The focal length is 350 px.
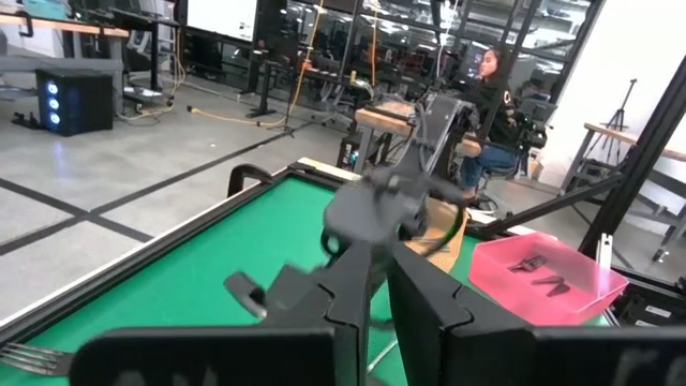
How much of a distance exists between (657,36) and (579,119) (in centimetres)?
103.6

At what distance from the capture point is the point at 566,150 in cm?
425.3

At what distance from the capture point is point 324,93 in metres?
4.750

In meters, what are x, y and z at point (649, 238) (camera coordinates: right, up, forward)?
(3.070, -0.427, 3.487)

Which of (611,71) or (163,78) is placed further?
(163,78)

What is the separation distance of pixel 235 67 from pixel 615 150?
16.688ft

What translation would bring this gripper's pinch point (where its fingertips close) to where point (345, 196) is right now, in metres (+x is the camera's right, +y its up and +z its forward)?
(-0.011, 0.019, 0.183)

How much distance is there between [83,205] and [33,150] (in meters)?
0.914

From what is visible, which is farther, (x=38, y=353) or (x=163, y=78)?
(x=163, y=78)

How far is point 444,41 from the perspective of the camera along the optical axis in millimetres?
3982

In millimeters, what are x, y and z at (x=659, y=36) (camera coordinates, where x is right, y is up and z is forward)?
(3311, 1687, 3643)

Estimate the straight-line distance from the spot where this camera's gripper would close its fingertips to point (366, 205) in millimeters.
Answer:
181

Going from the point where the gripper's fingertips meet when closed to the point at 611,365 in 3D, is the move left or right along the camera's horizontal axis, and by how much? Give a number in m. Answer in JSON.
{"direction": "right", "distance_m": 0.018}

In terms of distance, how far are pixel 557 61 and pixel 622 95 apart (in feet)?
2.634

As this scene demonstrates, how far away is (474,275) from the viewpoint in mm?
629

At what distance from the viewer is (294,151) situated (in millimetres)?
3623

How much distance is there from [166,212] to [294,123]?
9.148 ft

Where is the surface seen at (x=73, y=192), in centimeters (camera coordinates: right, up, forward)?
(-165.0, 2.4, 207.4)

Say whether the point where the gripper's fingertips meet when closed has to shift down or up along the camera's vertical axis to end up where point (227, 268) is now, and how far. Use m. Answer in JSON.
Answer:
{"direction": "down", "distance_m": 0.090}

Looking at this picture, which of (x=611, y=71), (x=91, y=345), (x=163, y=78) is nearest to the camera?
(x=91, y=345)

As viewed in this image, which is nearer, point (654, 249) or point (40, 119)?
point (40, 119)

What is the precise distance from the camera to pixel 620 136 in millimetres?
3390

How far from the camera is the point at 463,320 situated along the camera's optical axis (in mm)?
60

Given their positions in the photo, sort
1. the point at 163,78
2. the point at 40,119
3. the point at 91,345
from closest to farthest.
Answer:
the point at 91,345, the point at 40,119, the point at 163,78

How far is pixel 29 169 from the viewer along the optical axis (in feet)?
7.172

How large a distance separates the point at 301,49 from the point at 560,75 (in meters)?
3.131

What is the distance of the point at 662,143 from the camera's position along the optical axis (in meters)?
0.655
